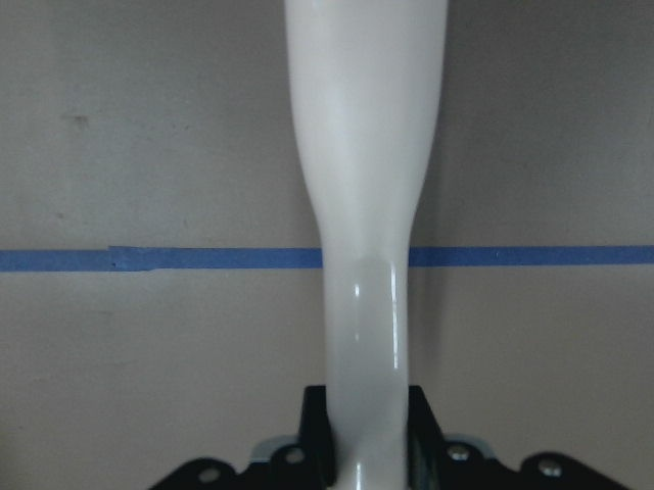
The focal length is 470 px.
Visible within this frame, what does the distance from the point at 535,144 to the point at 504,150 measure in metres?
0.01

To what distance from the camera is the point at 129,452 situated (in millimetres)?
235

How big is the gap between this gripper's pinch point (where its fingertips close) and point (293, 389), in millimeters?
82

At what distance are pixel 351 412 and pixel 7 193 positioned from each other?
15.9 centimetres

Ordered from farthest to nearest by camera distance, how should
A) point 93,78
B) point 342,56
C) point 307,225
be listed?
point 307,225 > point 93,78 > point 342,56

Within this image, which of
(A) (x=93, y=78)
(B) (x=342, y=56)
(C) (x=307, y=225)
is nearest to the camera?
(B) (x=342, y=56)

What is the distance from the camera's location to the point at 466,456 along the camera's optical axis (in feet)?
0.36

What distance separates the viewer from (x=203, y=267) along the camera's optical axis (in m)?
0.21

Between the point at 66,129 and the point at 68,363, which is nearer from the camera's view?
the point at 66,129

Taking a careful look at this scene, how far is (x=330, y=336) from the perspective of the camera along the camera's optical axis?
0.13m

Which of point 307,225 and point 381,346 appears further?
point 307,225

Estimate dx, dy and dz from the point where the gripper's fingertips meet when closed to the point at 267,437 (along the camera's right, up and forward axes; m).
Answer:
(-0.045, -0.041, 0.083)

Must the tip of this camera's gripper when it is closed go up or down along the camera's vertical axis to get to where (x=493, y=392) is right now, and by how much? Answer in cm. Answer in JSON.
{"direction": "down", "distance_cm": 2.1}

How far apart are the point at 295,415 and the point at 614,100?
0.21m

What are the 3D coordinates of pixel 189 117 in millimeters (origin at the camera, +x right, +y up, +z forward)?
(-56, 48, 184)

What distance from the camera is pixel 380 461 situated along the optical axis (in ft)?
0.42

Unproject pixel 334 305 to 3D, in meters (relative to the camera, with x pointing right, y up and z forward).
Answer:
(0.000, -0.018, 0.129)

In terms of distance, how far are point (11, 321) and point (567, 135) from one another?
0.836ft

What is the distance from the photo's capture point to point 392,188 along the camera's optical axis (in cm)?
12.2

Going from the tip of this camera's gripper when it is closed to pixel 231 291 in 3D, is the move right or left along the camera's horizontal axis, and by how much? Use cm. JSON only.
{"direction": "left", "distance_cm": 5.6}

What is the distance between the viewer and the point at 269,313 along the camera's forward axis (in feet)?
0.72

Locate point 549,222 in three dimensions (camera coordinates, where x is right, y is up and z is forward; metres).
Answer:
(0.101, 0.009, 0.220)

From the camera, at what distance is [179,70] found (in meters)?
0.18

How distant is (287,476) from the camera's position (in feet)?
0.34

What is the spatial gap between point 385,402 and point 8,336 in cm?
17.5

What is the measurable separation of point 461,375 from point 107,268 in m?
0.18

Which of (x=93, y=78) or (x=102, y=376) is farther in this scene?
(x=102, y=376)
